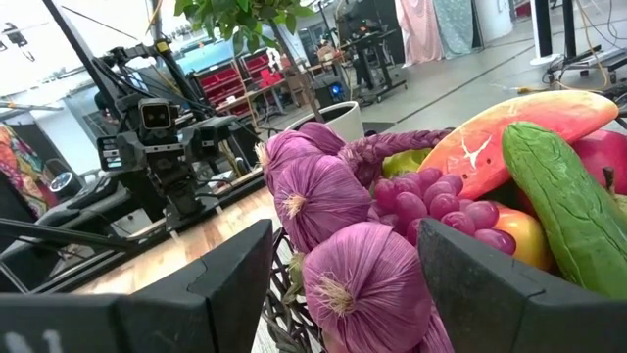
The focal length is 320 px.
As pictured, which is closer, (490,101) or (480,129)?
(480,129)

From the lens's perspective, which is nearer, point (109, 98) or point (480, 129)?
point (480, 129)

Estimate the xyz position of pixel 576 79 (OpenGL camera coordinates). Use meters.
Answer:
(2.124, 0.797, -2.556)

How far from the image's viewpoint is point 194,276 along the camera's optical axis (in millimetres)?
66

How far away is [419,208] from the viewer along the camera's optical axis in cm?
19.5

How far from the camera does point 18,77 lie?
328.3 cm

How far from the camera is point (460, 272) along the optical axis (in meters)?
0.079

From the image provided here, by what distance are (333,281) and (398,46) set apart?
5183mm

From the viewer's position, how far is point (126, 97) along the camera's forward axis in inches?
22.87

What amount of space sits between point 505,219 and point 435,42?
5.206 metres

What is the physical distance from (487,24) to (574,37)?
80.65 inches

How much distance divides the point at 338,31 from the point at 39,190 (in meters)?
3.669

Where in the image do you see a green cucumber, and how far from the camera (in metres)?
[568, 207], 0.165 metres

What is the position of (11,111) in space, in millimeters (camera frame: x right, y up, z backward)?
(-3216, 702, -3319)

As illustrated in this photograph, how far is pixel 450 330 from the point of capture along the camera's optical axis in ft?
0.280

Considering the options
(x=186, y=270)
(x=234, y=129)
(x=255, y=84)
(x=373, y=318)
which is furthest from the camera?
(x=255, y=84)

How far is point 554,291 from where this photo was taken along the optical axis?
5.9 cm

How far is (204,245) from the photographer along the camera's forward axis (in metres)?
0.613
